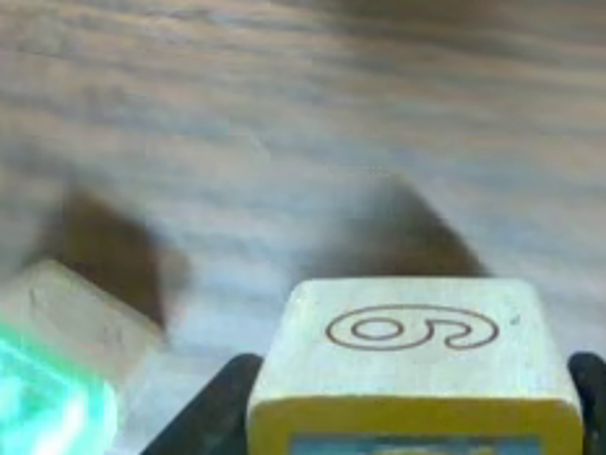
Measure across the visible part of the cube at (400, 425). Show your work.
True size ≈ 3.0 cm
Edge pixels: (248, 425), (581, 425)
Apparent size = 581 - 248 = 333 px
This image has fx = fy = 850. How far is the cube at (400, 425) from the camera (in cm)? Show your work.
Distance from the camera = focal length * true size / apparent size = 850 * 3.0 / 333 = 7.7 cm
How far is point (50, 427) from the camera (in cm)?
14.6
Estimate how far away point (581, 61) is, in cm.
17.1
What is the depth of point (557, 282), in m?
0.175
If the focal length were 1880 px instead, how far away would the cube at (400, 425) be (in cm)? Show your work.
Distance from the camera = focal length * true size / apparent size = 1880 * 3.0 / 333 = 16.9 cm
